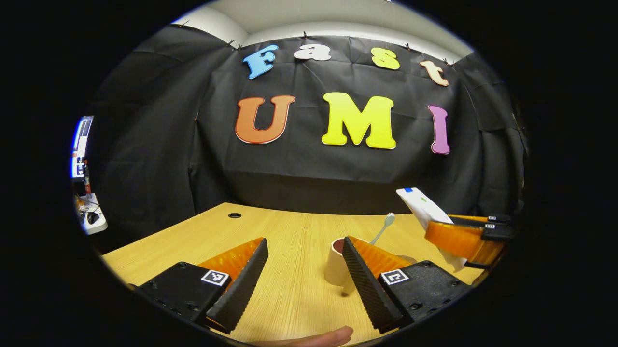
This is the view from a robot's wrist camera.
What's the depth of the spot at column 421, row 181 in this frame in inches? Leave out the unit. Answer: 23.8
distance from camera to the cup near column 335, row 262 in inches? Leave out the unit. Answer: 8.6
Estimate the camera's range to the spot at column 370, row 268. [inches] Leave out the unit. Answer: 3.3
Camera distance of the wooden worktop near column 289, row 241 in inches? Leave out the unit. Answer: 15.7
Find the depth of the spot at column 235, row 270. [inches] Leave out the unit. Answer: 3.2
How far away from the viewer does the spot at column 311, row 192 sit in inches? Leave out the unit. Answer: 24.8
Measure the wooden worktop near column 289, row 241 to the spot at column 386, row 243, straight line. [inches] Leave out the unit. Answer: 11.2
